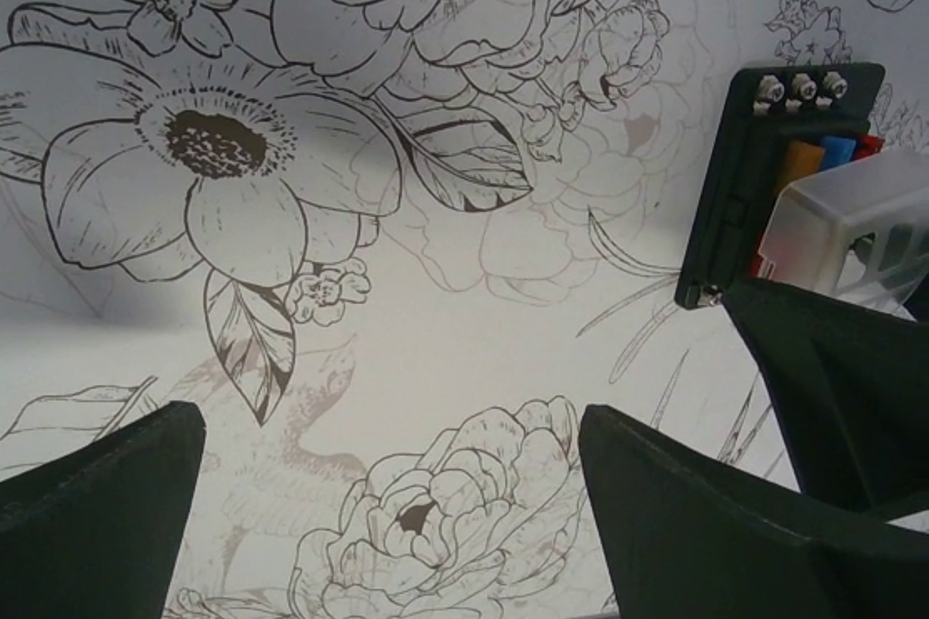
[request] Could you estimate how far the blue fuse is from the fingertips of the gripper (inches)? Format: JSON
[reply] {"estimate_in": 6.8}
